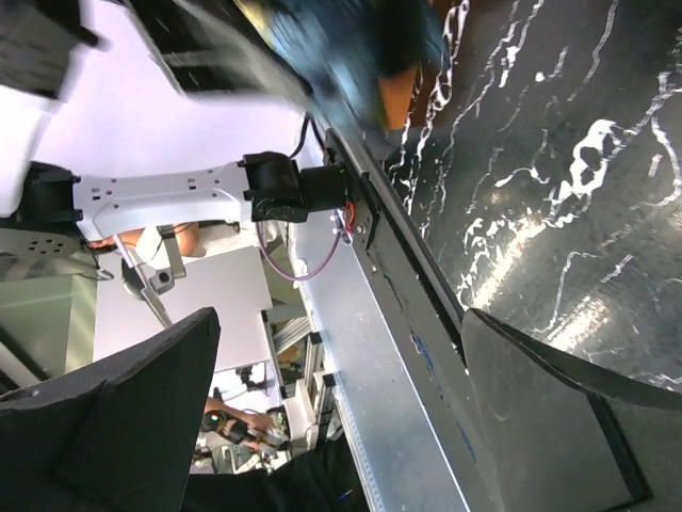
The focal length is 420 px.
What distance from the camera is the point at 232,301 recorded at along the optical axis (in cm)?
250.9

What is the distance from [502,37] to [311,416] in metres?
1.030

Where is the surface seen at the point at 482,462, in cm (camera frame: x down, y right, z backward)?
(18.7, 12.7, -38.4)

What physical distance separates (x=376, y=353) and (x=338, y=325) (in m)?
0.193

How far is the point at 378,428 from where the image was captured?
66.0cm

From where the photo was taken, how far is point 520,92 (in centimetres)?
27.0

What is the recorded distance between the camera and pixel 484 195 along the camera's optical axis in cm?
32.3

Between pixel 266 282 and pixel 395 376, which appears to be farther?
pixel 266 282

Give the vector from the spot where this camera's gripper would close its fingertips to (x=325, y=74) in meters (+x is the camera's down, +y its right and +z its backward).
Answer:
(-0.101, -0.007, -0.034)

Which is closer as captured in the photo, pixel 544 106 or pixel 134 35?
pixel 544 106

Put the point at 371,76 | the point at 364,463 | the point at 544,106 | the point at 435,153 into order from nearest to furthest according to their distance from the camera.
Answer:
the point at 371,76 → the point at 544,106 → the point at 435,153 → the point at 364,463

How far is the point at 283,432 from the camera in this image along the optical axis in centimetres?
113.4

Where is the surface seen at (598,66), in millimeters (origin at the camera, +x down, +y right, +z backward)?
(-101, 132, -216)

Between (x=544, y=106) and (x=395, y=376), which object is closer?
(x=544, y=106)

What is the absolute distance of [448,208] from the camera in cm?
37.5

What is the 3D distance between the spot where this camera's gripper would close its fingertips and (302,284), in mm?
918

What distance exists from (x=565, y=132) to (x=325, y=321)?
695 millimetres

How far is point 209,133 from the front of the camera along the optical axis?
0.825 metres

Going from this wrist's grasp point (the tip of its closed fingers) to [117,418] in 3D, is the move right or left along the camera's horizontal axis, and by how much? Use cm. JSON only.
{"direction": "left", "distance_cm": 4.3}

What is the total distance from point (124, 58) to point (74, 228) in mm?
372

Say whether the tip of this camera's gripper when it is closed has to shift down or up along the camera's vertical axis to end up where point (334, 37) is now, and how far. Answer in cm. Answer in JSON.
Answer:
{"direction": "up", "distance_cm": 11.1}

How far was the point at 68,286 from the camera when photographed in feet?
10.631

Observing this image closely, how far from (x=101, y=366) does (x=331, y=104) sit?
0.493 ft

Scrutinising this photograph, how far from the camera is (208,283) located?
8.216ft

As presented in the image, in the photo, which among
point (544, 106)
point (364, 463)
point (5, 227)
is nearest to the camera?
point (544, 106)

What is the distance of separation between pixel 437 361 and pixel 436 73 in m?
0.278

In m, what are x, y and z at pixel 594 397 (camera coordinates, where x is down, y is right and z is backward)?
(0.024, 0.043, -0.072)
